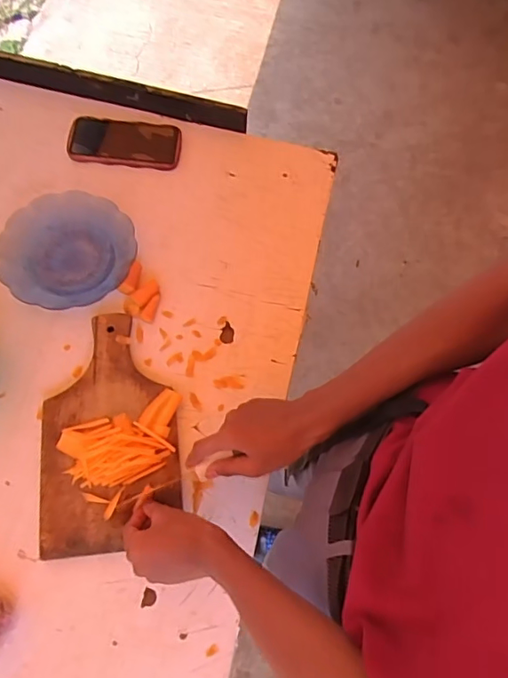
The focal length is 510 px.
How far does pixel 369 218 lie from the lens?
1.627 metres

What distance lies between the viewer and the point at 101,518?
58.1cm

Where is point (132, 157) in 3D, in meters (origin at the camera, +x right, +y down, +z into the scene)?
(-0.187, -0.279, 0.783)

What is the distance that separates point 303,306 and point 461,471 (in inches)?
16.50

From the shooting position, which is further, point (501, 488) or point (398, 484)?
point (398, 484)

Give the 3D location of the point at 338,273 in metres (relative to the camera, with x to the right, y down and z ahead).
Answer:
(0.262, -0.203, 1.568)

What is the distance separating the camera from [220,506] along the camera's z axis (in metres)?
0.607

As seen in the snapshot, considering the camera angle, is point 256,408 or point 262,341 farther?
point 262,341

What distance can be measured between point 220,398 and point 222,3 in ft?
6.282

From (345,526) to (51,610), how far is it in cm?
35.9

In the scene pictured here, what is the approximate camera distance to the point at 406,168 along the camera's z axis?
1740 mm

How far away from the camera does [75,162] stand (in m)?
0.774

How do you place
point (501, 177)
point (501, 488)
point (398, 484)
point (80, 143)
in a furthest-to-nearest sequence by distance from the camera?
point (501, 177)
point (80, 143)
point (398, 484)
point (501, 488)

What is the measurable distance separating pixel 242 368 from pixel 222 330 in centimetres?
6.1

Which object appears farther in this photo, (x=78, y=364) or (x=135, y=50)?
(x=135, y=50)

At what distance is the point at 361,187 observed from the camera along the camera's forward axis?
1.691 metres

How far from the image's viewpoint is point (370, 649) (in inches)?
12.16

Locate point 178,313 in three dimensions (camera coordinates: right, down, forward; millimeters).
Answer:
(-103, -35, 696)

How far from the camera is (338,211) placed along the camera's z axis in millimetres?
1642

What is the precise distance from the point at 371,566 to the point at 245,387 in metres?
0.346

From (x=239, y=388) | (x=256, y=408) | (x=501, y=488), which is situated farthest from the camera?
(x=239, y=388)

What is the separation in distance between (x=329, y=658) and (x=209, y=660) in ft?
0.926

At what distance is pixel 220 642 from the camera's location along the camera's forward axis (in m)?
0.554
